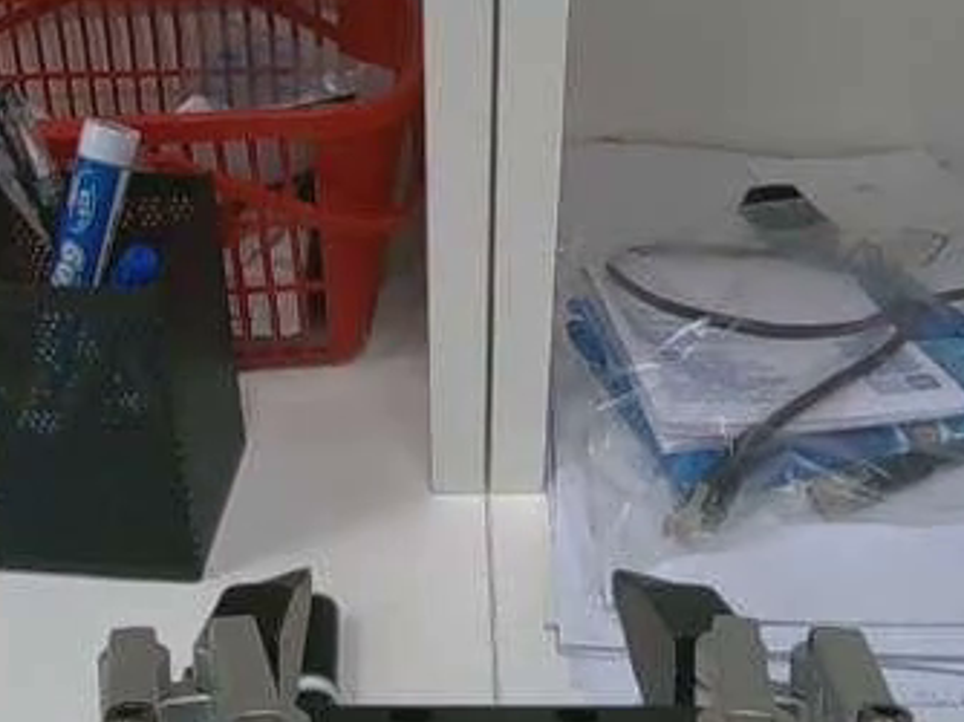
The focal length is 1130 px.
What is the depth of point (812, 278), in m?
0.420
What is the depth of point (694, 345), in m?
0.373
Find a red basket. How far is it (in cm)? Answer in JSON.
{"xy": [252, 125], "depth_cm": 37.3}
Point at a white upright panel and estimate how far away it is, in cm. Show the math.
Location: (512, 53)
Edges: (425, 72), (567, 72)
Size in the image = 567 − 425 = 142 px
Physical size ≈ 3.8 cm
Distance = focal length × physical size / size in the image = 1130 × 3.8 / 142 = 30.2 cm
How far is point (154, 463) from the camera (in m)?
0.330
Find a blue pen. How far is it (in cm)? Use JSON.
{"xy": [93, 197], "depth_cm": 33.5}
